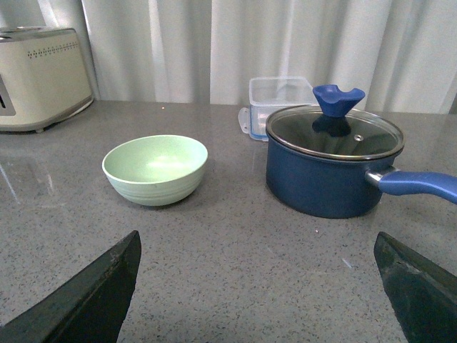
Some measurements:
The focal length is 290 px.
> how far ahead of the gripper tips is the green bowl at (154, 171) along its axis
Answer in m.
0.287 m
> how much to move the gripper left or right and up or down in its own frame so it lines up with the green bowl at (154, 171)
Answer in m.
left by 0.118 m / down by 0.134 m
